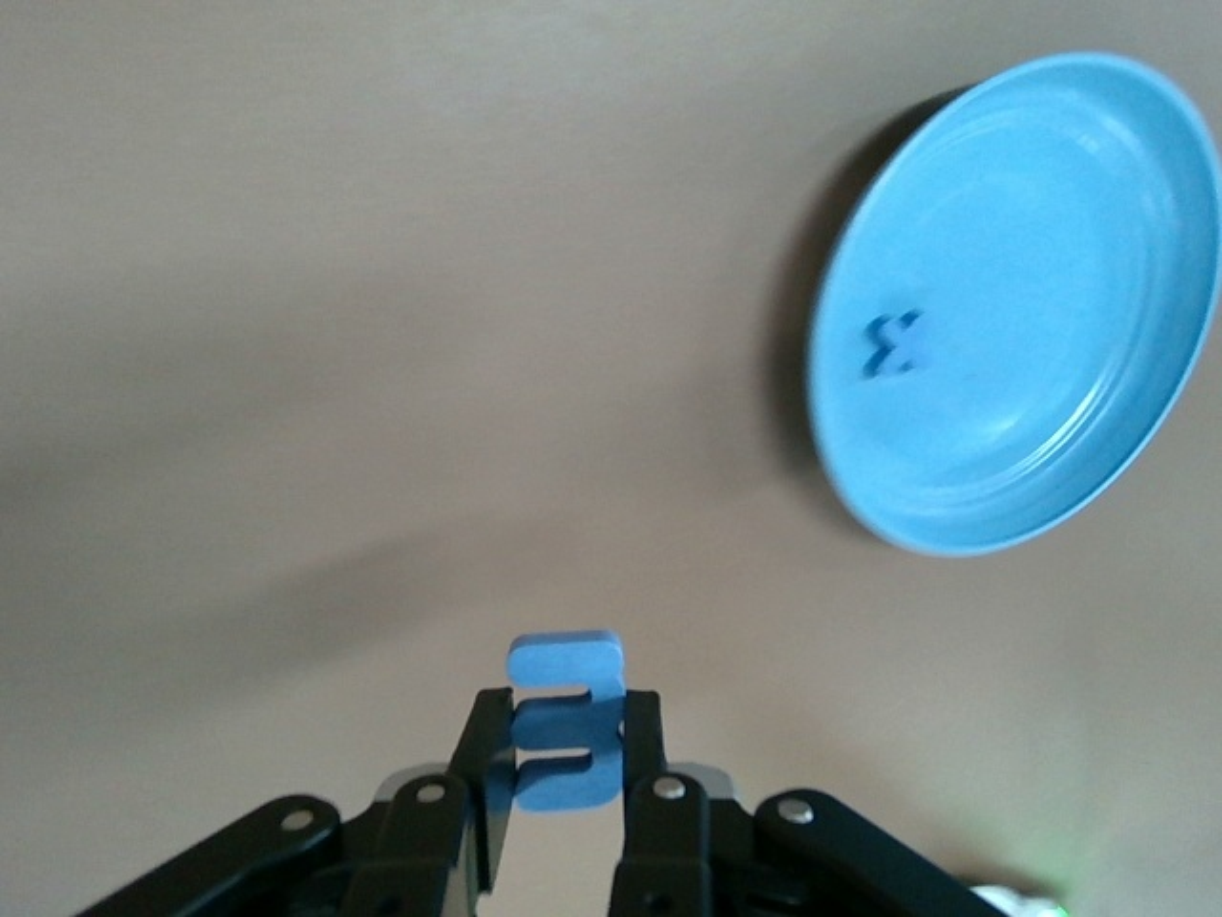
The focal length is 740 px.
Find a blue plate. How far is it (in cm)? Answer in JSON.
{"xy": [1016, 300], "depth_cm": 31.2}
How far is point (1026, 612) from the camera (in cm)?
39.0
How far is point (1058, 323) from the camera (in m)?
0.324
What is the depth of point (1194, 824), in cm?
52.5
